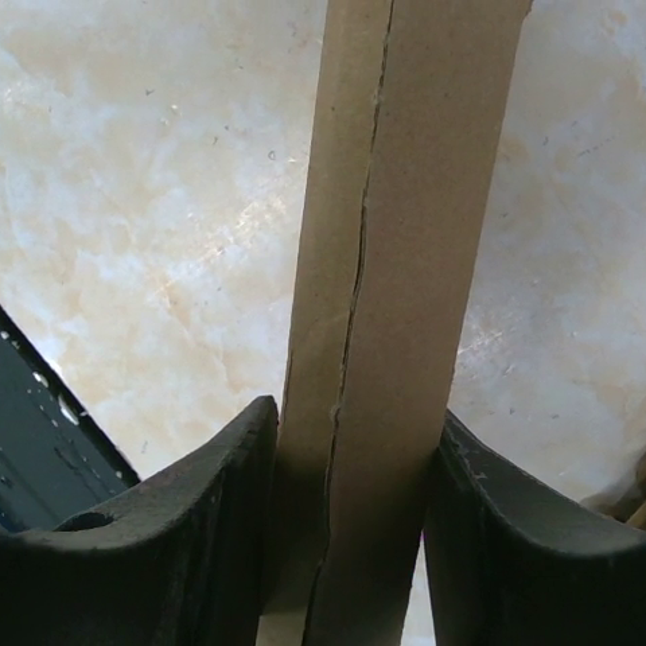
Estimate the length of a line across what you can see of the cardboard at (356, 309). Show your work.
Real span ≈ 2.9 cm
Opposite edges: (295, 297), (459, 331)
Apparent span = √((459 - 295)² + (331 - 297)²) = 167 px
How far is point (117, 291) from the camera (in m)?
0.243
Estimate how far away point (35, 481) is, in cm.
26.5
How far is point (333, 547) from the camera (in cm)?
10.8
